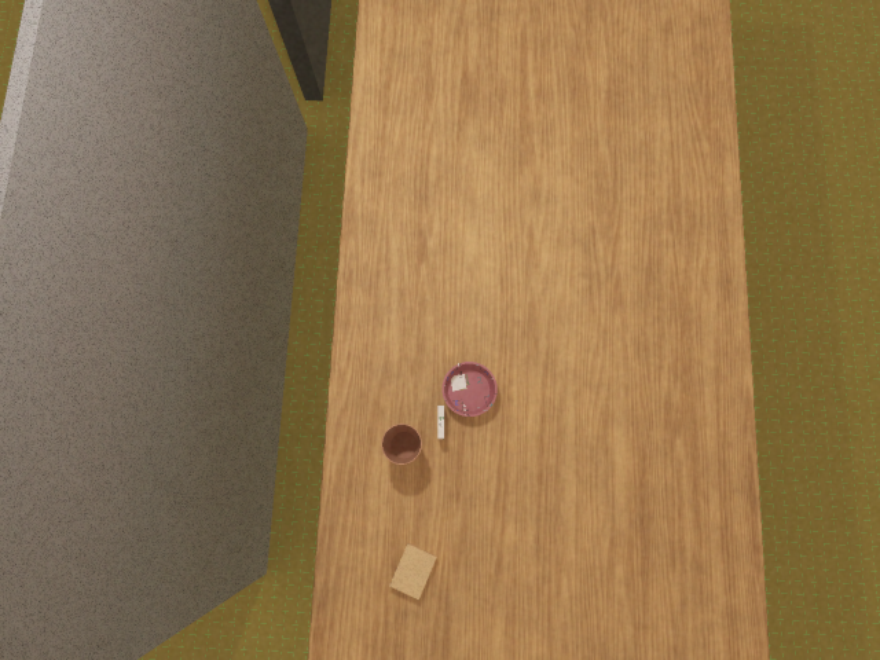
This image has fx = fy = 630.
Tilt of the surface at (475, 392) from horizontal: 0 degrees
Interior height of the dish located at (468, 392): 0.9in
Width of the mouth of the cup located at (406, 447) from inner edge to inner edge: 2.3in
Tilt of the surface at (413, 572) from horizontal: 0 degrees
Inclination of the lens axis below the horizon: 78 degrees
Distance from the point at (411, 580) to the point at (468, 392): 12.2in
